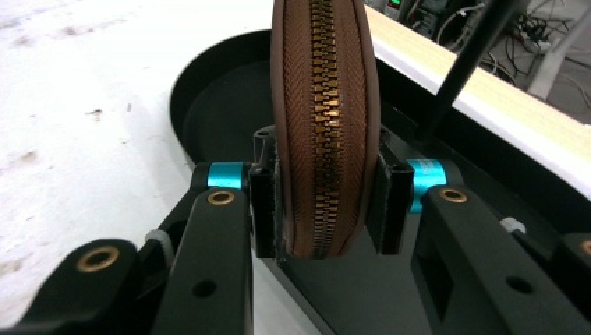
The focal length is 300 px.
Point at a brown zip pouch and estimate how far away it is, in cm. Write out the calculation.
Location: (325, 91)
Edge pixels: (276, 130), (378, 125)
Apparent size = sqrt((378 - 276)^2 + (130 - 125)^2) = 102 px
Real size: about 3.0 cm
Depth = focal length * real size / apparent size = 300 * 3.0 / 102 = 8.8 cm
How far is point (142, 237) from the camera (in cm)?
17.0
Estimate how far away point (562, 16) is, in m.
1.504
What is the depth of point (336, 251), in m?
0.109
